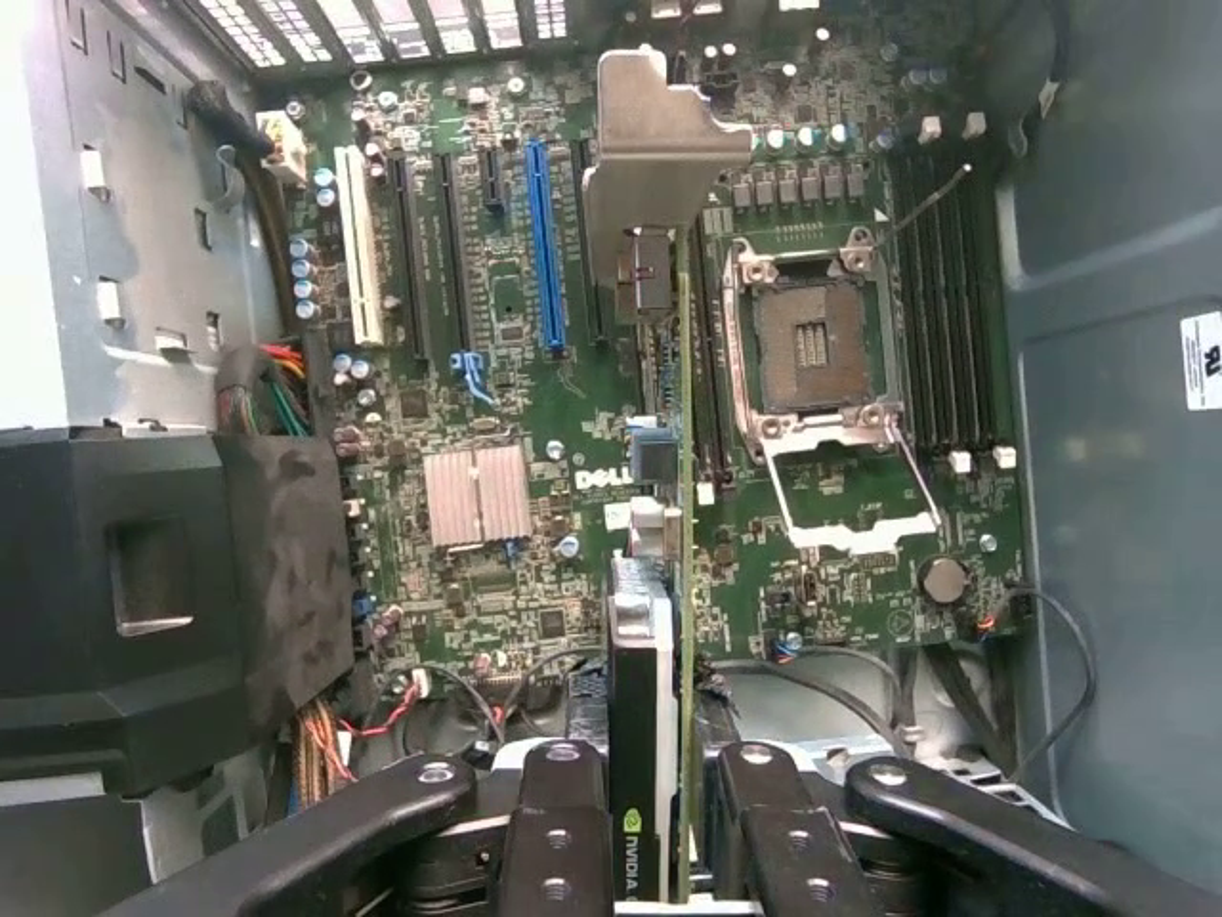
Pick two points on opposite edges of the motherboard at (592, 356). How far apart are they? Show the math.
Real span ≈ 30.8 cm
Opposite edges: (325, 381), (1000, 319)
Span in the image = √((1000 - 325)² + (381 - 319)²) = 678 px
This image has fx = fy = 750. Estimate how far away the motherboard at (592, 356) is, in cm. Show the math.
Depth = focal length × real span / span in the image = 750 × 30.8 / 678 = 34.1 cm
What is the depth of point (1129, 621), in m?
0.283
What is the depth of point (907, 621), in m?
0.348
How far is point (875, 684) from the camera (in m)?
0.361
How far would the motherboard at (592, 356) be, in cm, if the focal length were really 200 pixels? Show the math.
Depth = focal length × real span / span in the image = 200 × 30.8 / 678 = 9.1 cm
